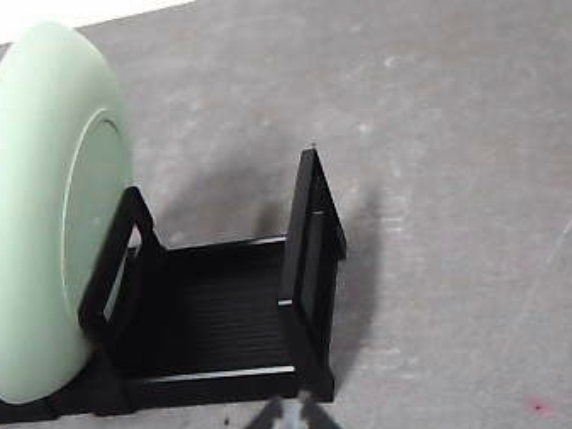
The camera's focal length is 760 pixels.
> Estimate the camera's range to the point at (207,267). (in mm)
485 mm
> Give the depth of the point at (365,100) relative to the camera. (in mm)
591 mm
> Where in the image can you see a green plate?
(43,212)
